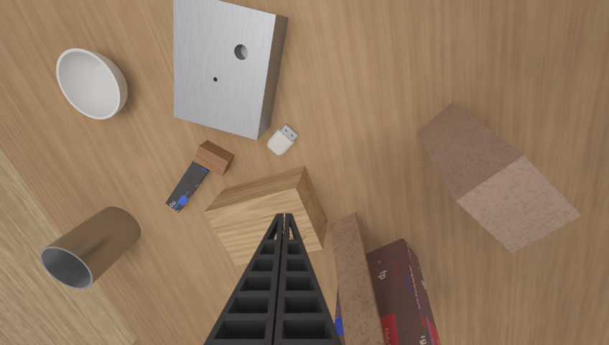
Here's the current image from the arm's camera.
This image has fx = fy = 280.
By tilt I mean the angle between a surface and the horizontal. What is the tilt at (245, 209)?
Roughly 0°.

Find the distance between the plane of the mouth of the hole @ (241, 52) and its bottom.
Roughly 2 cm.

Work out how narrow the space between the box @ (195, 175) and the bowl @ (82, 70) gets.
Roughly 11 cm.

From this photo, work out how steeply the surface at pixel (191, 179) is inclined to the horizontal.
Roughly 0°.

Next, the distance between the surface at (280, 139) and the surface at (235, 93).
Roughly 9 cm.

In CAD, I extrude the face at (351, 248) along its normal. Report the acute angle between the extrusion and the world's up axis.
Roughly 71°.

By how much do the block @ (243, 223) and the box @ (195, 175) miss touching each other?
Roughly 3 cm.

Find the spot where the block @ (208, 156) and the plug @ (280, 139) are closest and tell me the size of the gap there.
Roughly 6 cm.

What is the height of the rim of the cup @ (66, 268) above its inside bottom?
Roughly 10 cm.

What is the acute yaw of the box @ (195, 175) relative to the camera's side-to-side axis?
Roughly 51°.

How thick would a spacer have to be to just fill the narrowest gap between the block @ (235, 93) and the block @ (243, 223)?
Roughly 7 cm.

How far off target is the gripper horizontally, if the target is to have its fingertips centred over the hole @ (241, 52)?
Roughly 11 cm.

